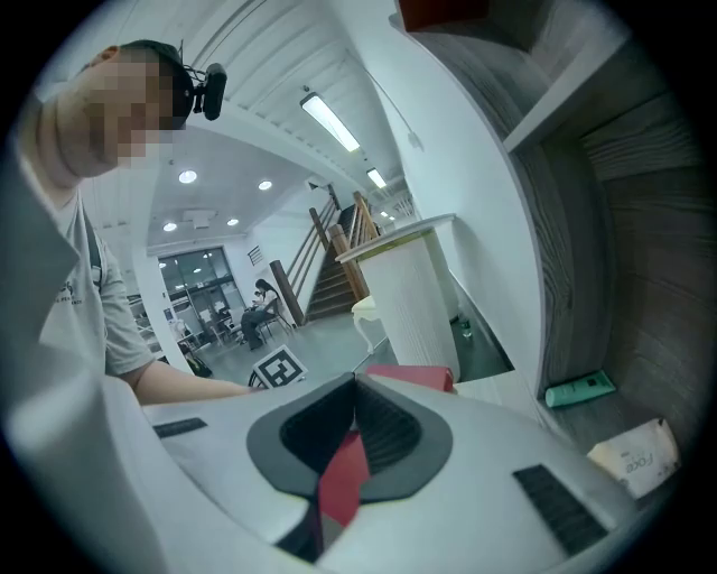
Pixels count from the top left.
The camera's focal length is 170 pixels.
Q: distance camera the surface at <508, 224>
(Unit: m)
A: 0.345 m or so.
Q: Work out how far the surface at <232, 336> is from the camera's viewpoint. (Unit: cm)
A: I'd say 404.8 cm.
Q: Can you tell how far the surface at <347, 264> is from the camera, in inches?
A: 86.8 in, roughly.
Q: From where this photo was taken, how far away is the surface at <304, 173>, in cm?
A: Approximately 534.4 cm.
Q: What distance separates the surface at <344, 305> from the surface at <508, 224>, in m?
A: Roughly 2.432 m in a straight line.
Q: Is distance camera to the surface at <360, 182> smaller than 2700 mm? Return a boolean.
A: false
